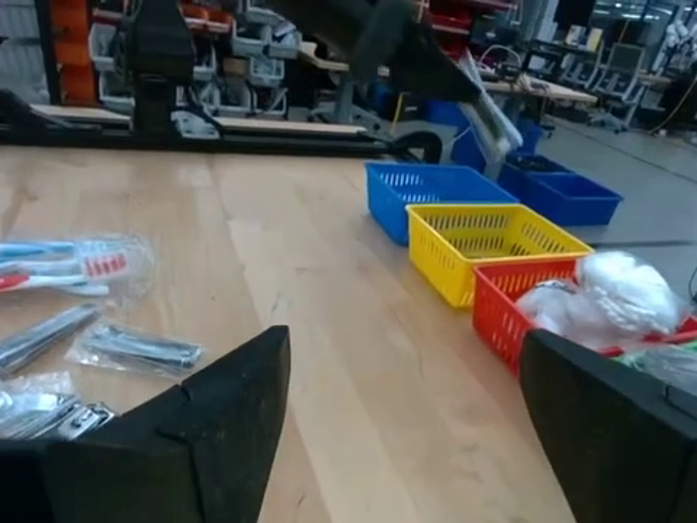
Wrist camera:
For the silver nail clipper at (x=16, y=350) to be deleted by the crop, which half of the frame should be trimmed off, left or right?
left

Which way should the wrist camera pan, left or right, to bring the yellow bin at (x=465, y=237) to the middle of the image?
right

